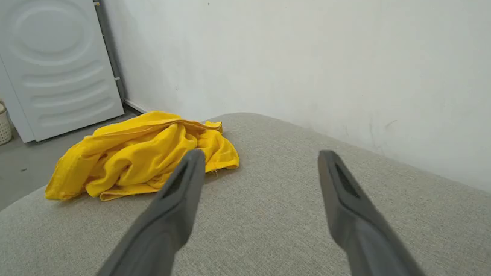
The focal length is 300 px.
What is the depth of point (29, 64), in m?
1.316
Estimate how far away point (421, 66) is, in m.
0.476
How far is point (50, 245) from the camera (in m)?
0.318
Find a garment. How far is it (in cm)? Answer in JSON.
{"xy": [138, 155], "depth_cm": 34.6}
